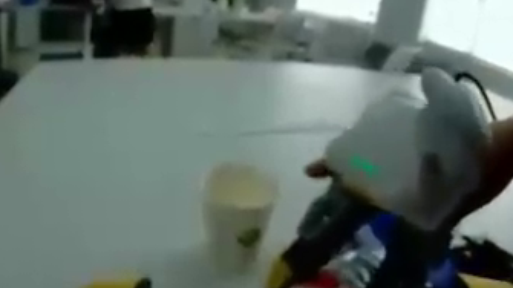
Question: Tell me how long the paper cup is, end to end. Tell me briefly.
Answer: The estimate for the length of the paper cup is 4 in.

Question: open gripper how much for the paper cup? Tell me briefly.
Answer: The physical width of the paper cup comes out to 2 in.

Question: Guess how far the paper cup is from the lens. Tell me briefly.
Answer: The range from the camera to the paper cup is 11 in.

